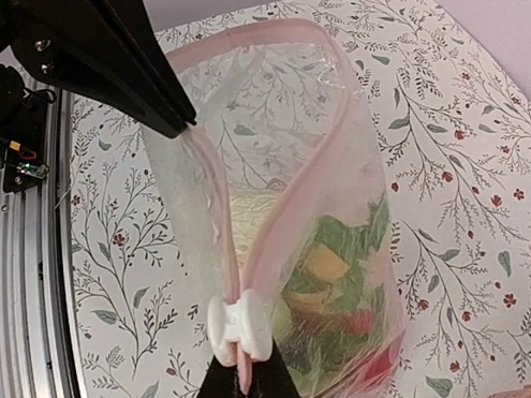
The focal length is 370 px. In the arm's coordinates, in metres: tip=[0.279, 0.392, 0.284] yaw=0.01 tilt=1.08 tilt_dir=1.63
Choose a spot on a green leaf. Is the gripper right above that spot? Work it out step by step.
Green leaf: pixel (443, 385)
Spot straight below the gripper: (274, 366)
Error right in the picture ~ 0.170 m
Error up in the picture ~ -0.046 m
Picture right, in the arm's axes = (cos(yaw), sin(yaw)) = (cos(0.01), sin(0.01)) = (1.000, 0.010)
Picture up, in the arm's axes = (-sin(yaw), cos(yaw)) = (-0.010, 1.000)
Move = error right * picture right + error up * picture up = 0.170 * (1.000, 0.010) + (-0.046) * (-0.010, 1.000) = (0.170, -0.044) m
Goal = tip + move = (0.279, 0.392) + (0.170, -0.044) = (0.449, 0.348) m
Length of the move = sqrt(0.170**2 + (-0.044)**2) = 0.176 m
Lined up (within 0.02 m)? 0.176 >= 0.02, so no
